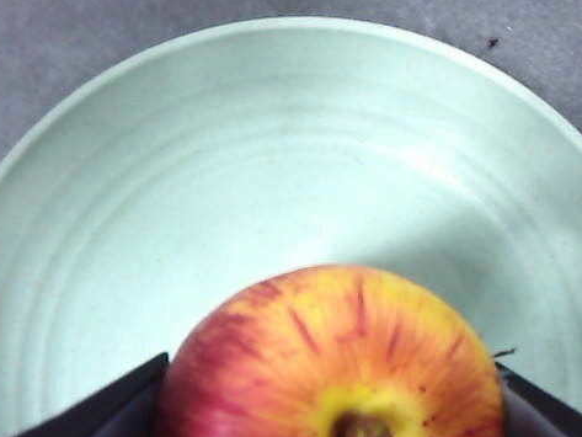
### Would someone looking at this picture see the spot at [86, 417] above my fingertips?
No.

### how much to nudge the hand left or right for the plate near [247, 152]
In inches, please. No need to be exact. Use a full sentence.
For the fingers to line up with the plate near [247, 152], the hand should shift 1 in left.

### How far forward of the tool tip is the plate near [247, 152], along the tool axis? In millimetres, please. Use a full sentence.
The approach depth from the fingertips to the plate near [247, 152] is about 58 mm.

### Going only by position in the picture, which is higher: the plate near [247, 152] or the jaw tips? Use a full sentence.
In the picture, the plate near [247, 152] appears higher than the jaw tips.

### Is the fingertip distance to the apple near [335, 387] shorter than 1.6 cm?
no

